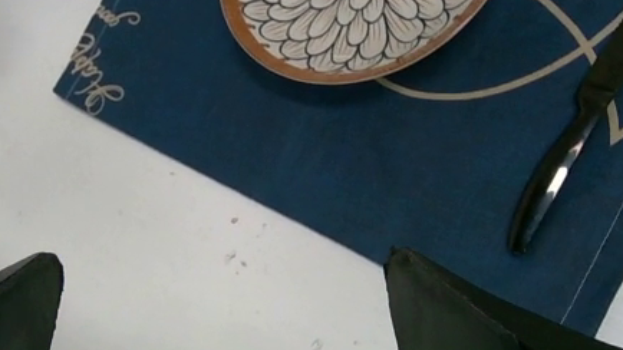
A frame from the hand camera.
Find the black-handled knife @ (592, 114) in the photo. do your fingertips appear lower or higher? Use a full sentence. The fingertips are lower in the photo.
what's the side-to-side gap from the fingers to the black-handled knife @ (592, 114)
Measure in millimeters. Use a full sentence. The left/right gap between the gripper fingers and the black-handled knife @ (592, 114) measures 212 mm to the right.
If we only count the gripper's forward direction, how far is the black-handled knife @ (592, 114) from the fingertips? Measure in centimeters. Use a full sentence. Along the gripper's pointing direction, the black-handled knife @ (592, 114) lies ahead of the fingertips by 16.4 cm.
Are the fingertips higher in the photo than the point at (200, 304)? Yes.
